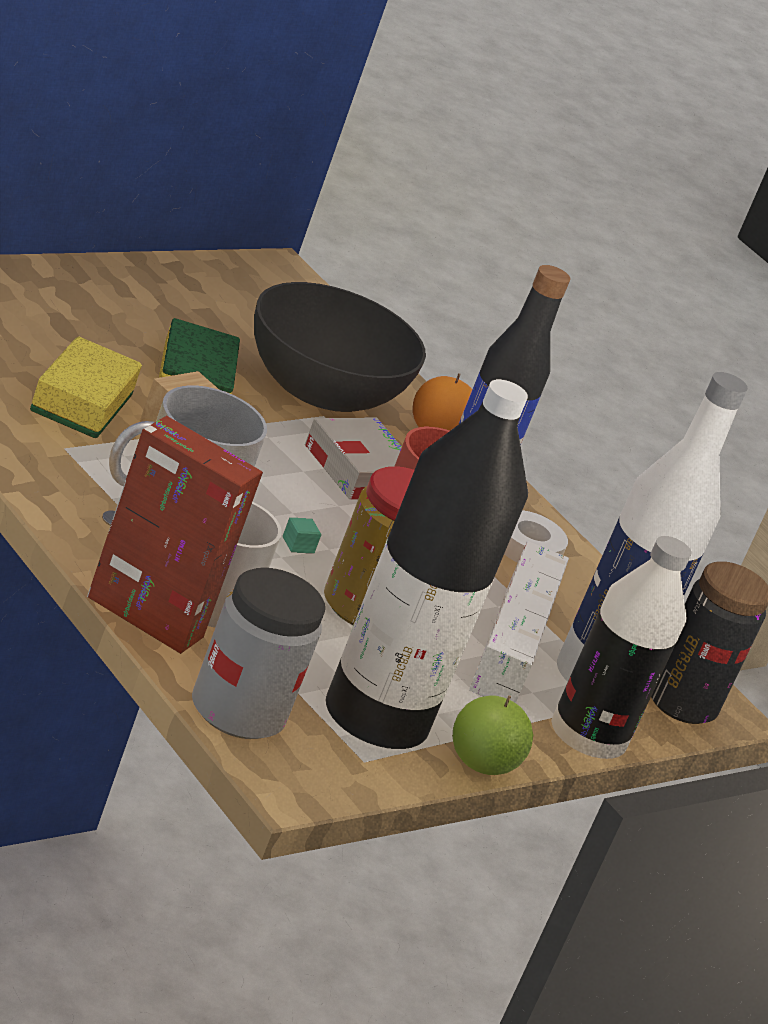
Prompt: Am I right that the box seen at 352,450 is closer to the camera than the bottle seen at 433,576, or not? Answer yes or no.
Response: No.

Prompt: Give the depth of the sponge seen at 200,353 relative to the camera. Answer in feet. No need to be exact.
Response: About 9 feet.

Prompt: Could you estimate how far the spot at 247,428 is from the camera, in feet? No need to be exact.
Response: About 8 feet.

Prompt: How far does the bottle seen at 433,576 sit from the jar seen at 712,642, in feet? No need to be exact.
Response: About 1 foot.

Prompt: What is the depth value of the jar seen at 712,642, in feet? No need to be exact.
Response: About 8 feet.

Prompt: Need depth of the spot at 402,649 from the camera. Answer in feet. No need to be exact.
Response: About 7 feet.

Prompt: Measure the sponge seen at 200,353 to the spot at 518,798, straight line. Answer in feet. No need to be exact.
Response: About 2 feet.

